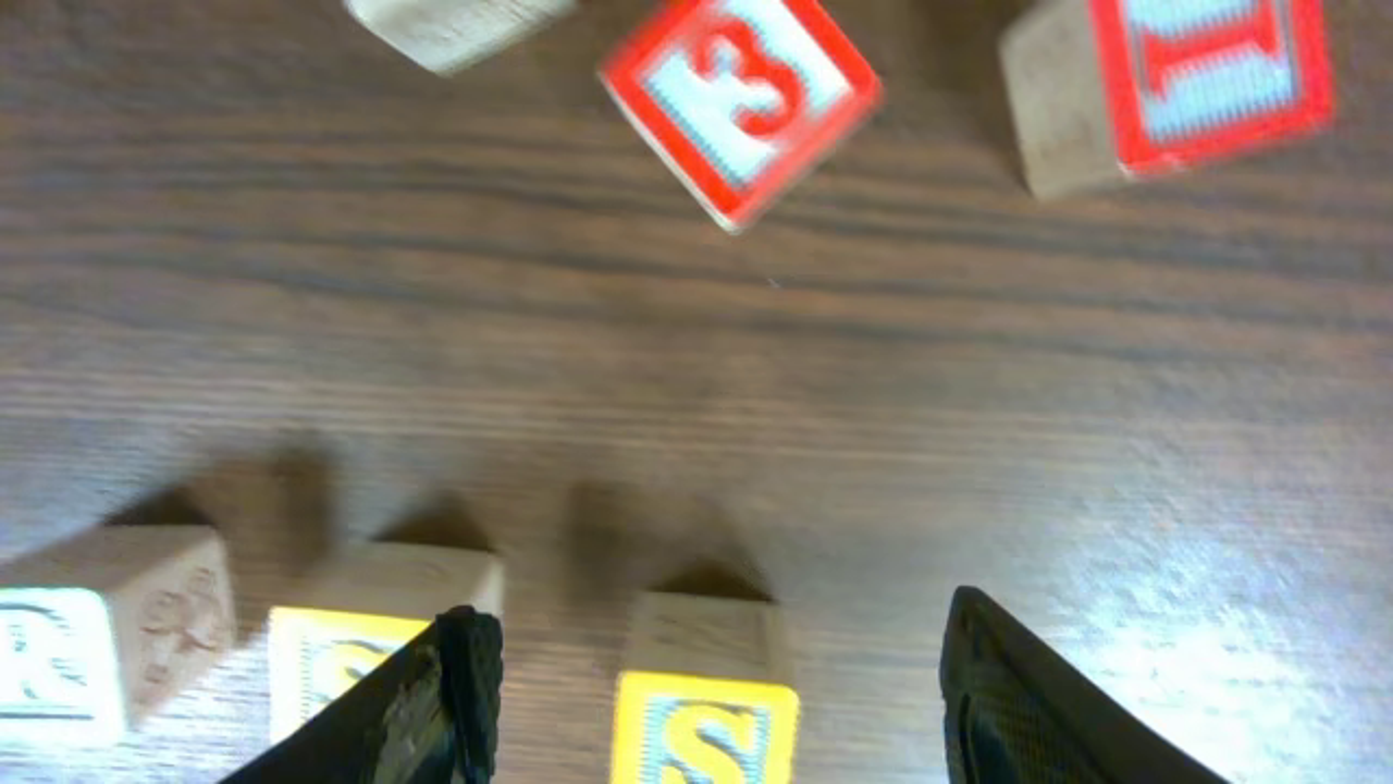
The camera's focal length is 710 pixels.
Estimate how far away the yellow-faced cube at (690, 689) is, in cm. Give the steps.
True size ≈ 3.0 cm
Edges: (619, 689), (793, 689)
Apparent size = 793 - 619 = 174 px
Depth = focal length × true size / apparent size = 710 × 3.0 / 174 = 12.2 cm
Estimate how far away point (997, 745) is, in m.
0.078
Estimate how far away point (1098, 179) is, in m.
0.110
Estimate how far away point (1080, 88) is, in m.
0.105
